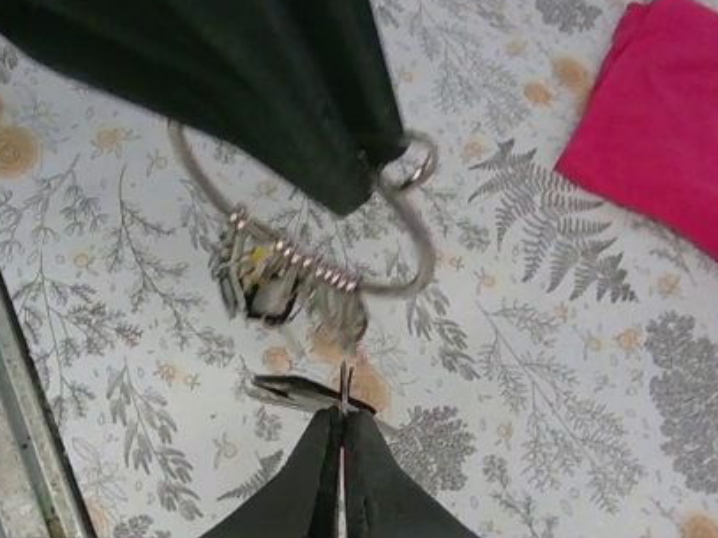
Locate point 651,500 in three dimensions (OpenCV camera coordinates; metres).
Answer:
(0.198, 0.156, 0.454)

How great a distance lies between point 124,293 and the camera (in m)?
0.450

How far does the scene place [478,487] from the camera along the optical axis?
0.438 meters

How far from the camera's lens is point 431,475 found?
0.436 meters

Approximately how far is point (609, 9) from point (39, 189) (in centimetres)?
48.8

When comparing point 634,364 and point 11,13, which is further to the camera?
point 634,364

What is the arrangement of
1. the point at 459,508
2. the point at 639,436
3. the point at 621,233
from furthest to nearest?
the point at 621,233, the point at 639,436, the point at 459,508

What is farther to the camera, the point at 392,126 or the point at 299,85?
the point at 392,126

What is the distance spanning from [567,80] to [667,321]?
21.3cm

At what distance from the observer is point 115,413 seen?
41.9 cm

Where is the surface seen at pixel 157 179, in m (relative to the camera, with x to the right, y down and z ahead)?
(-0.140, -0.062, 0.486)

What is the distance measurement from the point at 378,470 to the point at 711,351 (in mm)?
479

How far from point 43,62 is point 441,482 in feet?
1.198

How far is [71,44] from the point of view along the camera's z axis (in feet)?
0.447

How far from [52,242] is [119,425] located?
13.2 centimetres

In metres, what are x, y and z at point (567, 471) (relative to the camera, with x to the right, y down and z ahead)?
(0.139, 0.136, 0.452)

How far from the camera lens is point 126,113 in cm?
50.1

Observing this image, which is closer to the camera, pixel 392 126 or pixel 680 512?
pixel 392 126

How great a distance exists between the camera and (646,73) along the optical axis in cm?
56.7

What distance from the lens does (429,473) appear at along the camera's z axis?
436 mm

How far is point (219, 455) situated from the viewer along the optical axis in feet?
1.376

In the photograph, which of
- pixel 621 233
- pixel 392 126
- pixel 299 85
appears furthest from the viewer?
pixel 621 233

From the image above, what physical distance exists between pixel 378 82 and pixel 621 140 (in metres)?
0.456
